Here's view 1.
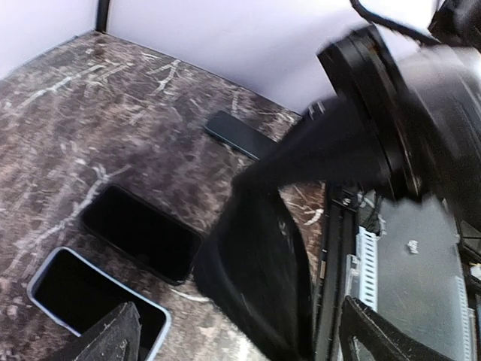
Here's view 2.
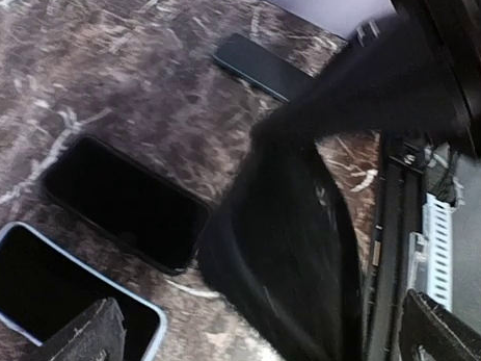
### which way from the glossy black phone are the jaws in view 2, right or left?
Right.

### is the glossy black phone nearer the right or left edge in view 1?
Left.

